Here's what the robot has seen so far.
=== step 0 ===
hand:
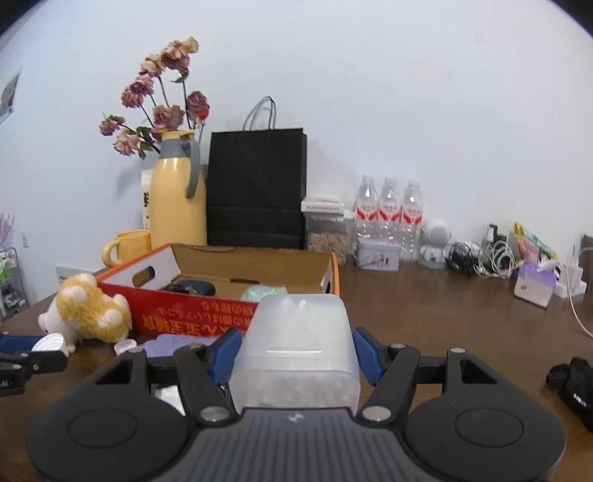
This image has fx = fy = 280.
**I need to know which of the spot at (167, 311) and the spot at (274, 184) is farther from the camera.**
the spot at (274, 184)

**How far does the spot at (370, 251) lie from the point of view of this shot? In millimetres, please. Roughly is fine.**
633 mm

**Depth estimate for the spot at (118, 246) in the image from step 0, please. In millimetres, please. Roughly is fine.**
548 mm

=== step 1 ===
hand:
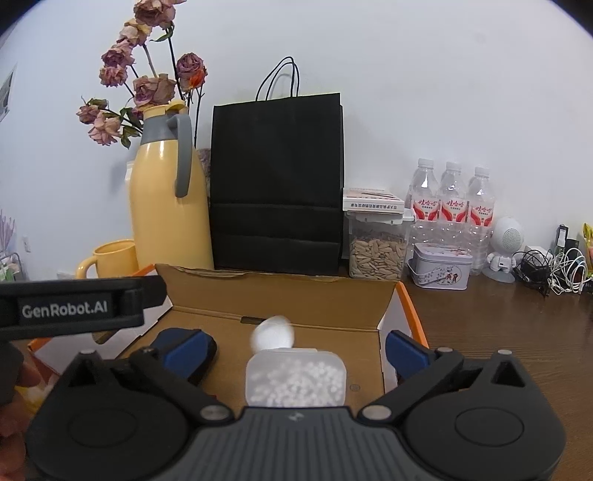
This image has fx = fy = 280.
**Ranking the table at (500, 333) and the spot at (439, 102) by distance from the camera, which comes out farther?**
the spot at (439, 102)

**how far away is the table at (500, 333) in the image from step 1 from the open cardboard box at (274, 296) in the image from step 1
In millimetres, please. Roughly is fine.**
319 mm

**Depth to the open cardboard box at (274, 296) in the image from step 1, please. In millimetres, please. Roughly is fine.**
334 mm

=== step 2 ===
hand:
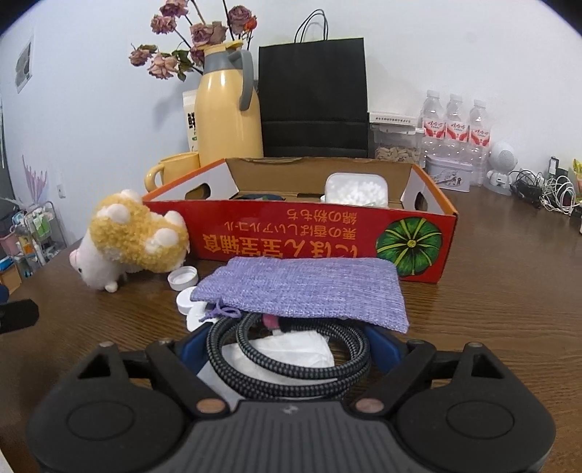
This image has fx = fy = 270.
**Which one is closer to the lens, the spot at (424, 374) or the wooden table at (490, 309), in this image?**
the spot at (424, 374)

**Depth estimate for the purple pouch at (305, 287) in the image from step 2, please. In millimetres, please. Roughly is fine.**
166 mm

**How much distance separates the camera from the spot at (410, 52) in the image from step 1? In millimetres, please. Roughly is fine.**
412 mm

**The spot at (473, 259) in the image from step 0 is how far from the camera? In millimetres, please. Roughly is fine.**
640 mm

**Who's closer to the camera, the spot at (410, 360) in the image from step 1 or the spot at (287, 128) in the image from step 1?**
the spot at (410, 360) in the image from step 1

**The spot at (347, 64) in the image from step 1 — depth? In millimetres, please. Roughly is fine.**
456 mm

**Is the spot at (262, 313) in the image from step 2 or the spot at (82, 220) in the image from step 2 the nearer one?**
the spot at (262, 313) in the image from step 2

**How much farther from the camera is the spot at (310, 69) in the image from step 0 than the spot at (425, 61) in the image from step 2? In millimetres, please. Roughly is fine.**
164 mm

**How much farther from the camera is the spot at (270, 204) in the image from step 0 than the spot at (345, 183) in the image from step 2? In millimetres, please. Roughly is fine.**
396 mm

